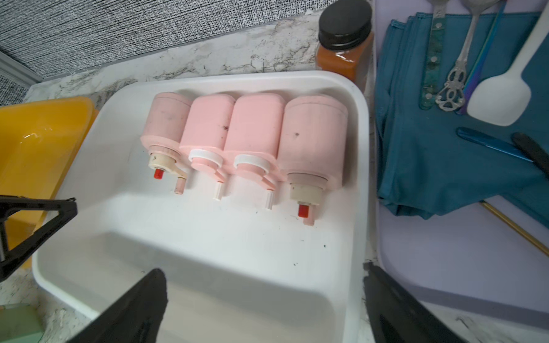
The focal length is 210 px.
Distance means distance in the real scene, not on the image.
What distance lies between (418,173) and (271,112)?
0.453ft

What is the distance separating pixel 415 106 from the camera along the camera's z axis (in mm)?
235

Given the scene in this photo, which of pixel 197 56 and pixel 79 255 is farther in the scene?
pixel 197 56

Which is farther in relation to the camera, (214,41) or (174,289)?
(214,41)

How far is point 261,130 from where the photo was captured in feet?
0.621

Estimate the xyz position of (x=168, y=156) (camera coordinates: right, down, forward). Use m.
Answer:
(-0.120, -0.016, 0.226)

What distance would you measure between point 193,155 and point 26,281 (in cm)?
38.6

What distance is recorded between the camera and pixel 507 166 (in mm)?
189

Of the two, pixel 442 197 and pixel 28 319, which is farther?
pixel 28 319

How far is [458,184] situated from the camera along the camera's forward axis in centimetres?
17.9

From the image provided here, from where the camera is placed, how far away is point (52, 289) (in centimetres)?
21.0

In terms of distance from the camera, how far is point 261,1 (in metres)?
0.366

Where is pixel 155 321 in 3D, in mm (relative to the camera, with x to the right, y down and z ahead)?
(-51, 60, 87)

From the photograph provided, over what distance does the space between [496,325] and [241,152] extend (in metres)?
0.237

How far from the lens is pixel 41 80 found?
0.610m

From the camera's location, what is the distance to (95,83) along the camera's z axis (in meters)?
0.471

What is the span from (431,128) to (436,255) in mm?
114

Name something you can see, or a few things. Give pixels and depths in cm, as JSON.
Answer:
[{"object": "black-lidded spice jar", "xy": [343, 41], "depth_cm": 17.6}, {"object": "blue cloth", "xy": [438, 146], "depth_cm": 20.0}]
